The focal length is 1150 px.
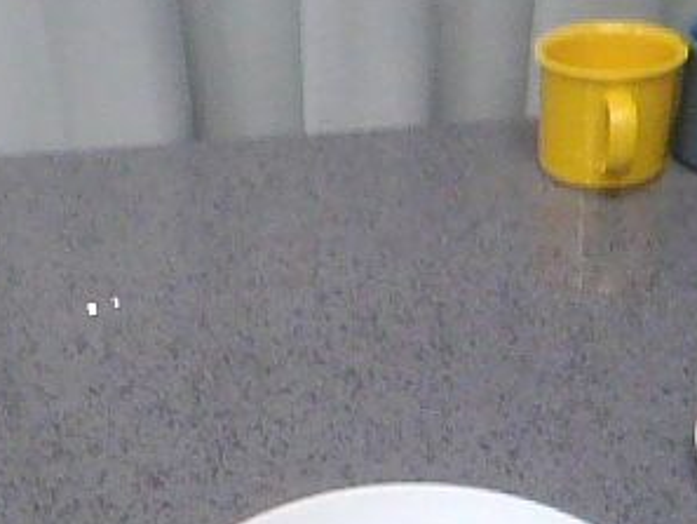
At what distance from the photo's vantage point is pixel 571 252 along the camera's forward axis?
1.821 ft

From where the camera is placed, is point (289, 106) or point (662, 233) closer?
point (662, 233)

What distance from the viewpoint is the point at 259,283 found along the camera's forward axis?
54.2 cm

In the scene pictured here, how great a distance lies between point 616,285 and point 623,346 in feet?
0.155

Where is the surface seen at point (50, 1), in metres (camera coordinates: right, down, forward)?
(-0.165, -0.143, 0.638)

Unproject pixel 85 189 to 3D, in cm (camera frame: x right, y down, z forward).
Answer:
(-14.7, -4.1, 64.1)

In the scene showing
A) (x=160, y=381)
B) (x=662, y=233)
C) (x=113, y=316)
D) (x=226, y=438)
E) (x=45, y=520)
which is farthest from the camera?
(x=662, y=233)

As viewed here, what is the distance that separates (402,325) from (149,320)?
0.377ft

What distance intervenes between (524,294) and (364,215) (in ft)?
0.360

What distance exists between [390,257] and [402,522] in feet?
0.637

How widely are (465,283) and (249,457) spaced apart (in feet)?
0.490

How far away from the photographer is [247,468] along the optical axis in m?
0.431

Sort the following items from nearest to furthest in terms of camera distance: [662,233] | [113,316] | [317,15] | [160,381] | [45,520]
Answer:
1. [45,520]
2. [160,381]
3. [113,316]
4. [662,233]
5. [317,15]

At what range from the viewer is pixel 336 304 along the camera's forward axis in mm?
523

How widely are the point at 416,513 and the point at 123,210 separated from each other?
292mm

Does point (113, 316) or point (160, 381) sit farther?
point (113, 316)

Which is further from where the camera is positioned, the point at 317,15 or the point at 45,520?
the point at 317,15

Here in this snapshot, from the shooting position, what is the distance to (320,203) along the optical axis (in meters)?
0.611

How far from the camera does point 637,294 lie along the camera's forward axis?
20.47 inches

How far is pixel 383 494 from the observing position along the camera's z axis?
1.277ft

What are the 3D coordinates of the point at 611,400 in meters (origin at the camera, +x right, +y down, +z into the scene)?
(0.103, 0.055, 0.455)

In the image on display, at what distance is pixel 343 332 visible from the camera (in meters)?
0.504

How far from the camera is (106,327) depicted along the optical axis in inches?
20.33
